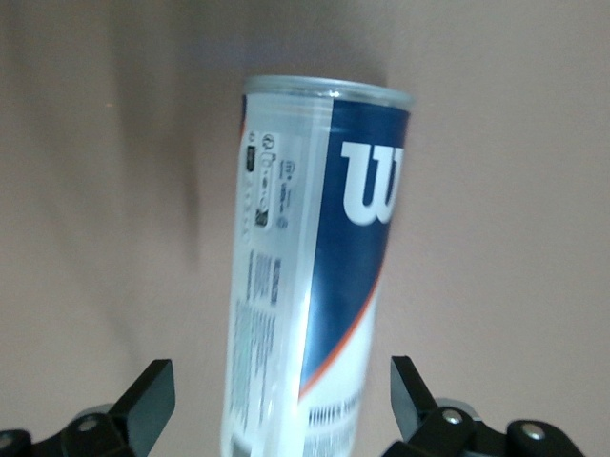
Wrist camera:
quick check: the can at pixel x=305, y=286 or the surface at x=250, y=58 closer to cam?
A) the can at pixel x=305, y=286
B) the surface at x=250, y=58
A
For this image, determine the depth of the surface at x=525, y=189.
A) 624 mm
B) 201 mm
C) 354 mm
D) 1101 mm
B
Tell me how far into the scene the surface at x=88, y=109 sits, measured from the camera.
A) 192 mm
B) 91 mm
A
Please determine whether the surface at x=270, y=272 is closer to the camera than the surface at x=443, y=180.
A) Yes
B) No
A
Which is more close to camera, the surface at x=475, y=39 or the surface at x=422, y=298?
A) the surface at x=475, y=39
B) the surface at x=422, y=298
A
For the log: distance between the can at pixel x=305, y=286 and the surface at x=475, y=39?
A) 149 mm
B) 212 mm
A
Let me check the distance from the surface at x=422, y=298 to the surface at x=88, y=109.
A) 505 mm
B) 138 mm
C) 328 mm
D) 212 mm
D
